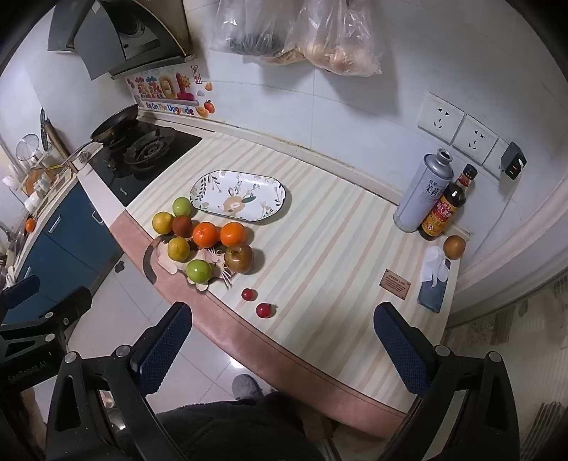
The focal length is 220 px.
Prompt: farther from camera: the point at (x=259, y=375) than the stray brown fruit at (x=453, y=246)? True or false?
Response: False

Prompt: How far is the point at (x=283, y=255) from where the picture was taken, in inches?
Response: 19.8 in

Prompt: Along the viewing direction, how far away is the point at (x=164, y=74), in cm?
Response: 63.6 cm

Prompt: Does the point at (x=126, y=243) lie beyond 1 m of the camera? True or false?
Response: False

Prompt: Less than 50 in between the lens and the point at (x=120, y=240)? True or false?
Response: True

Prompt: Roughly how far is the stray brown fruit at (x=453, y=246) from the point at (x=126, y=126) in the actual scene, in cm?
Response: 138.5 cm

